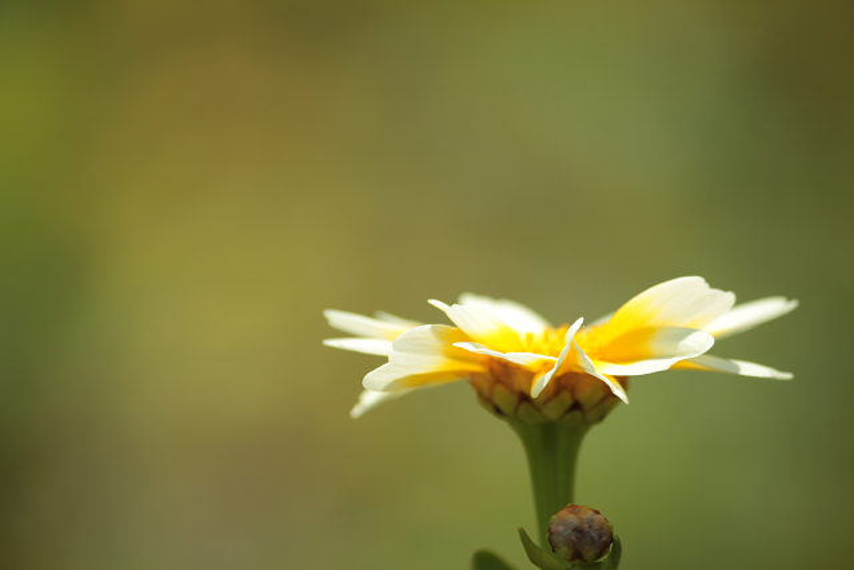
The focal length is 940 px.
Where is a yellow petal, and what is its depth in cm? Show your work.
Pixel: (655, 345)
Endpoints: (595, 354), (714, 339)
Size in the image = sqrt((714 - 595)^2 + (354 - 339)^2) = 120 px
Actual size ≈ 1.4 cm
Distance from the camera = focal length * actual size / size in the image = 940 * 1.4 / 120 = 11.0 cm
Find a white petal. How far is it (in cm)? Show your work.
Pixel: (670, 307)
Endpoints: (601, 333), (733, 294)
Size in the image = sqrt((733 - 601)^2 + (333 - 294)^2) = 138 px
Actual size ≈ 1.7 cm
Distance from the camera = focal length * actual size / size in the image = 940 * 1.7 / 138 = 11.6 cm
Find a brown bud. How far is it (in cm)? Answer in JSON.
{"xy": [579, 534], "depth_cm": 9.8}
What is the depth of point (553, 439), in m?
0.12
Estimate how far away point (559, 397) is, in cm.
11.3
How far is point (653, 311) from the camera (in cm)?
11.4
